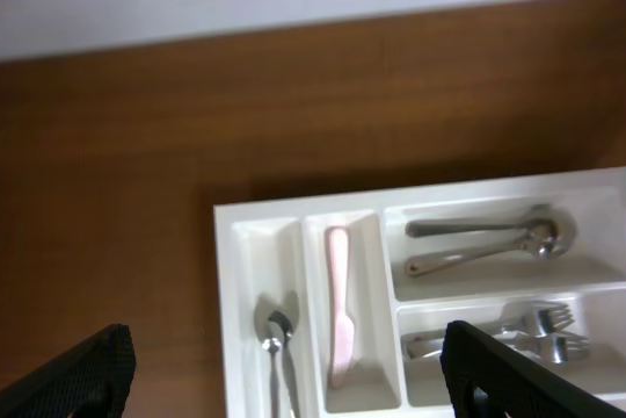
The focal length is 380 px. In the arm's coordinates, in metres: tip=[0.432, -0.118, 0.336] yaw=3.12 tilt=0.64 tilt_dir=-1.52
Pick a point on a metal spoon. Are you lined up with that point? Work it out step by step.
Metal spoon: at (278, 318)
Where the gripper would land if it went straight down: (305, 295)
Offset right in the image ≈ -0.030 m
Offset up in the image ≈ -0.028 m
Image right, in the arm's axes = (cos(yaw), sin(yaw)) = (cos(3.12), sin(3.12)) = (-1.000, 0.022)
Image up, in the arm's axes = (-sin(yaw), cos(yaw)) = (-0.022, -1.000)
Move = offset right · image right + offset up · image up = -0.030 · (-1.000, 0.022) + (-0.028) · (-0.022, -1.000) = (0.031, 0.027) m
New position = tip + move = (0.432, -0.118) + (0.031, 0.027) = (0.463, -0.091) m
Length of the move = √(0.031² + 0.027²) = 0.041 m
Lined up (within 0.02 m)? 0.041 ≥ 0.02, so no
